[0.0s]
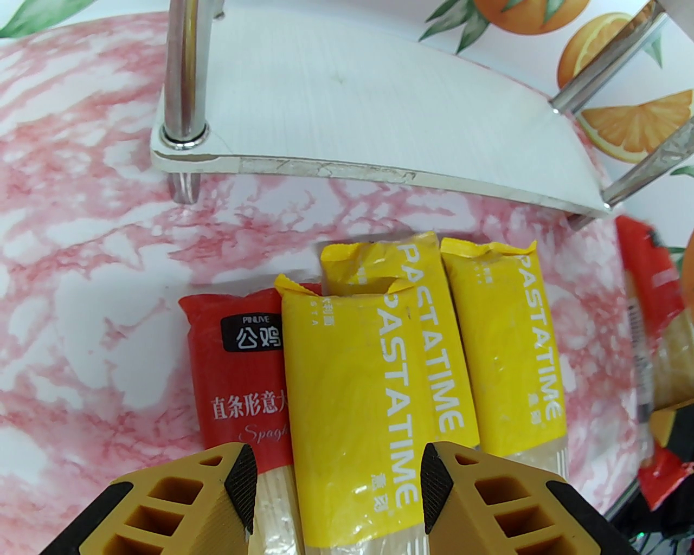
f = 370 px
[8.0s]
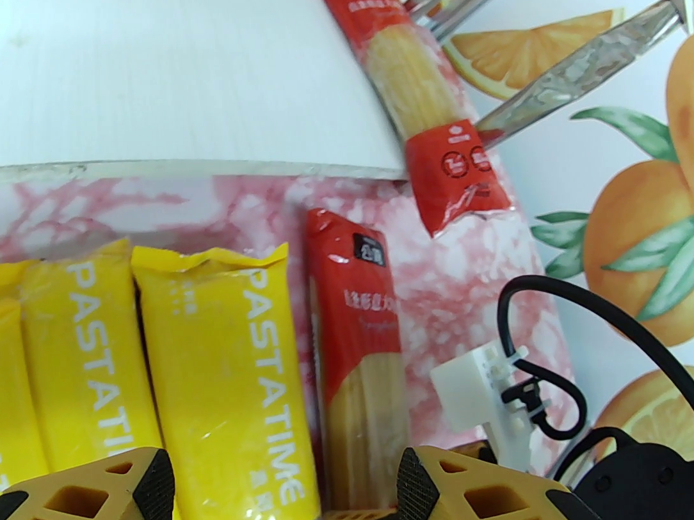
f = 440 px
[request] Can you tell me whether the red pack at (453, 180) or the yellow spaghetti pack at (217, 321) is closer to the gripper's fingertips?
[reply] The yellow spaghetti pack
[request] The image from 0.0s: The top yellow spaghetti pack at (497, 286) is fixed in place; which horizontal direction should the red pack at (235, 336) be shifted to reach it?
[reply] Right
